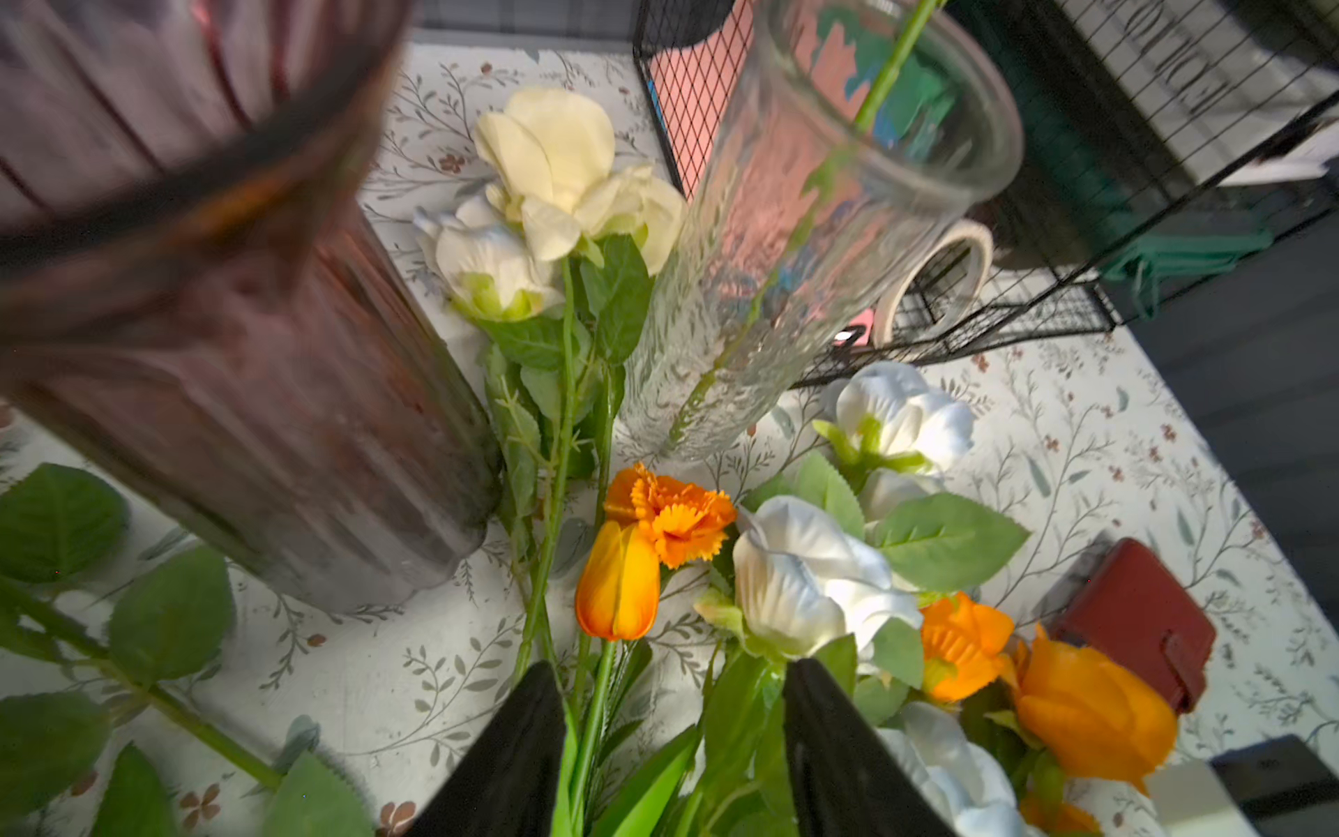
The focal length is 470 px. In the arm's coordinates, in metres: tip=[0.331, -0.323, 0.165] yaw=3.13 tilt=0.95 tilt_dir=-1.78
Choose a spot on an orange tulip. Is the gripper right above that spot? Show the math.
Orange tulip: pixel (621, 579)
Going straight down, the gripper lands at: (598, 674)
Error right in the picture ~ 0.005 m
Error up in the picture ~ 0.031 m
Picture right, in the arm's axes = (cos(yaw), sin(yaw)) = (cos(3.13), sin(3.13)) = (-1.000, 0.012)
Picture up, in the arm's axes = (-sin(yaw), cos(yaw)) = (-0.012, -1.000)
Move = error right * picture right + error up * picture up = 0.005 * (-1.000, 0.012) + 0.031 * (-0.012, -1.000) = (-0.005, -0.031) m
Target = tip + move = (0.331, -0.323) + (-0.005, -0.031) = (0.326, -0.354) m
Distance to move = sqrt((-0.005)**2 + (-0.031)**2) = 0.031 m
Lined up (within 0.02 m)? 0.031 >= 0.02, so no
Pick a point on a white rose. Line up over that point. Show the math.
White rose: pixel (816, 591)
Going straight down, the gripper lands at: (598, 674)
Error right in the picture ~ 0.064 m
Error up in the picture ~ 0.024 m
Picture right, in the arm's axes = (cos(yaw), sin(yaw)) = (cos(3.13), sin(3.13)) = (-1.000, 0.012)
Picture up, in the arm's axes = (-sin(yaw), cos(yaw)) = (-0.012, -1.000)
Move = error right * picture right + error up * picture up = 0.064 * (-1.000, 0.012) + 0.024 * (-0.012, -1.000) = (-0.064, -0.023) m
Target = tip + move = (0.331, -0.323) + (-0.064, -0.023) = (0.267, -0.346) m
Distance to move = sqrt((-0.064)**2 + (-0.023)**2) = 0.068 m
Lined up before moving (within 0.02 m)? 0.068 >= 0.02, so no
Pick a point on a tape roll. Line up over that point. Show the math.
Tape roll: pixel (932, 298)
Going straight down, the gripper lands at: (598, 674)
Error right in the picture ~ 0.251 m
Error up in the picture ~ 0.245 m
Picture right, in the arm's axes = (cos(yaw), sin(yaw)) = (cos(3.13), sin(3.13)) = (-1.000, 0.012)
Picture up, in the arm's axes = (-sin(yaw), cos(yaw)) = (-0.012, -1.000)
Move = error right * picture right + error up * picture up = 0.251 * (-1.000, 0.012) + 0.245 * (-0.012, -1.000) = (-0.254, -0.242) m
Target = tip + move = (0.331, -0.323) + (-0.254, -0.242) = (0.077, -0.565) m
Distance to move = sqrt((-0.254)**2 + (-0.242)**2) = 0.351 m
Lined up before moving (within 0.02 m)? 0.351 >= 0.02, so no
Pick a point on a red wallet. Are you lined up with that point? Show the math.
Red wallet: pixel (1132, 614)
Going straight down, the gripper lands at: (598, 674)
Error right in the picture ~ 0.336 m
Error up in the picture ~ 0.028 m
Picture right, in the arm's axes = (cos(yaw), sin(yaw)) = (cos(3.13), sin(3.13)) = (-1.000, 0.012)
Picture up, in the arm's axes = (-sin(yaw), cos(yaw)) = (-0.012, -1.000)
Move = error right * picture right + error up * picture up = 0.336 * (-1.000, 0.012) + 0.028 * (-0.012, -1.000) = (-0.336, -0.024) m
Target = tip + move = (0.331, -0.323) + (-0.336, -0.024) = (-0.005, -0.347) m
Distance to move = sqrt((-0.336)**2 + (-0.024)**2) = 0.337 m
Lined up (within 0.02 m)? 0.337 >= 0.02, so no
